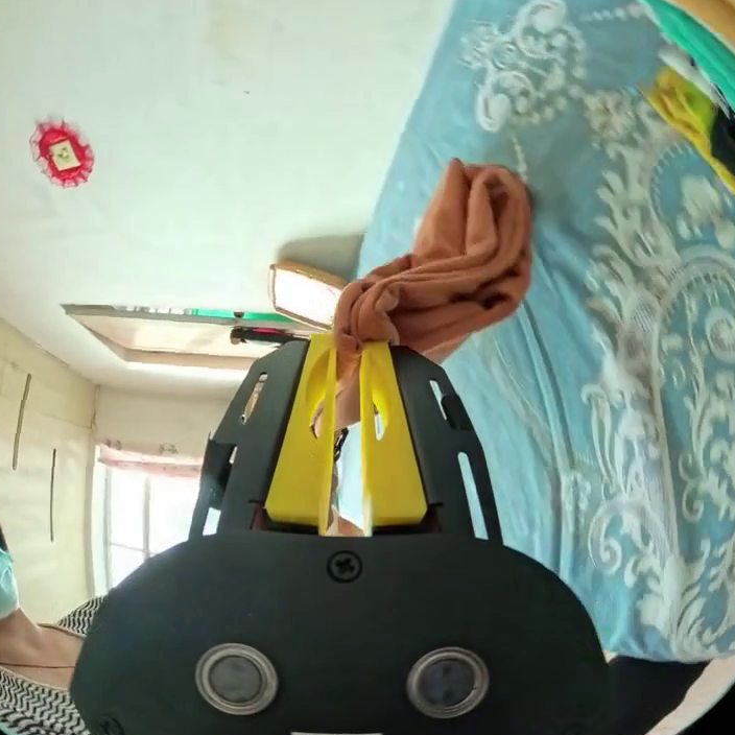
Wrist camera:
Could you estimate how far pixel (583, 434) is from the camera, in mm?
I'd estimate 241 millimeters.

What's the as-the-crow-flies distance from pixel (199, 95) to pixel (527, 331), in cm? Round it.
Around 92 centimeters.

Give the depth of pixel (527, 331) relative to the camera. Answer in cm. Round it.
About 32 centimeters.

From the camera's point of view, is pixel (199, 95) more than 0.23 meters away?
yes

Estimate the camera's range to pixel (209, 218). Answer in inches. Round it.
I'd say 35 inches.

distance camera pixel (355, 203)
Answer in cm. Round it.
Pixel (355, 203) sits about 89 centimeters away.

